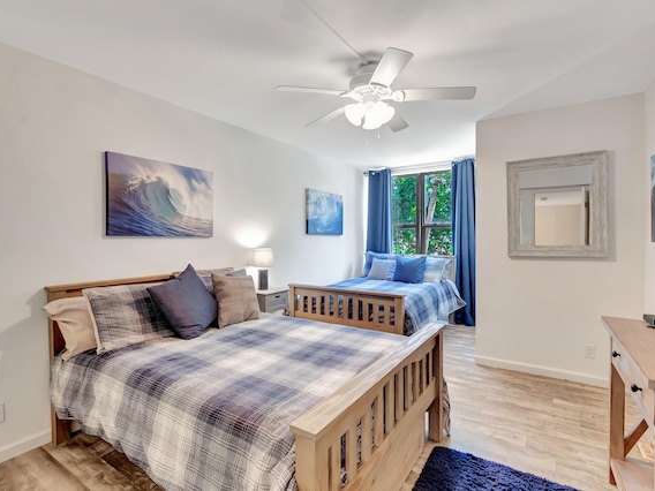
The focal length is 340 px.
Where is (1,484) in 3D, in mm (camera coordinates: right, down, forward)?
(-1699, 1248, 1755)

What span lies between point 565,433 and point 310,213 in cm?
327

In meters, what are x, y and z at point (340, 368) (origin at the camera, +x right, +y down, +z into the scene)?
(0.07, 0.62, 1.70)

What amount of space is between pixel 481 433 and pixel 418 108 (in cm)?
250

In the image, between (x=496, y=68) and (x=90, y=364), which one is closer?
(x=90, y=364)

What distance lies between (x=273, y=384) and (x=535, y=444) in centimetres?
167

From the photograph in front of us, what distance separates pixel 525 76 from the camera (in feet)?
7.79

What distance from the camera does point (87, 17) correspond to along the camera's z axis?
1.70 m

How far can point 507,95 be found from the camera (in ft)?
8.82

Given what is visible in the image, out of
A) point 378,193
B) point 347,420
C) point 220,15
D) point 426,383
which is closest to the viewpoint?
point 347,420

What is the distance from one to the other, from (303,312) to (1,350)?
7.00ft

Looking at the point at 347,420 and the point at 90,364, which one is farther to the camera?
the point at 90,364

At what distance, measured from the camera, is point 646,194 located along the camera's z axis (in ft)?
8.51

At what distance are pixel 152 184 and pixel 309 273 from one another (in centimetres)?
228

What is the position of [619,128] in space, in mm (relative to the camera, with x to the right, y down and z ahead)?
(2329, -933, 2700)

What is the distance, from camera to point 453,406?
8.25ft

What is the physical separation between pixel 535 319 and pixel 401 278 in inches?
71.6

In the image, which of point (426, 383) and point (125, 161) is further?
point (125, 161)

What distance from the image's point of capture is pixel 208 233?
121 inches

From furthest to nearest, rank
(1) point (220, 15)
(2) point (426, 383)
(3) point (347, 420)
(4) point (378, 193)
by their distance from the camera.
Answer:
1. (4) point (378, 193)
2. (2) point (426, 383)
3. (1) point (220, 15)
4. (3) point (347, 420)

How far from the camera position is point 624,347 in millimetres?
1321

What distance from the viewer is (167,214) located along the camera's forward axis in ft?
9.01

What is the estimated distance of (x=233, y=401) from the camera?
135 centimetres
